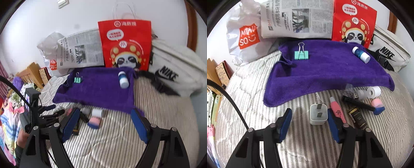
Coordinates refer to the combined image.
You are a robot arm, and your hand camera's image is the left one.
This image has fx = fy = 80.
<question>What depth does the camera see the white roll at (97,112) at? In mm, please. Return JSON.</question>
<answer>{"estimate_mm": 244}</answer>
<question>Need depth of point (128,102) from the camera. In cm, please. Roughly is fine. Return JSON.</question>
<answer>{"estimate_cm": 24}</answer>
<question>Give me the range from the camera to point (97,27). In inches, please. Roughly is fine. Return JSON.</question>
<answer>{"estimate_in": 11}</answer>
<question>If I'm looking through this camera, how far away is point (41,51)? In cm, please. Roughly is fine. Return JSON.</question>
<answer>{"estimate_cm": 30}</answer>
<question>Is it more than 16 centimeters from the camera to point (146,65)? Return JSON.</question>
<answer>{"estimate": true}</answer>
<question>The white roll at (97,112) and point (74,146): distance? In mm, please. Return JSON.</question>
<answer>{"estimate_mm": 139}</answer>
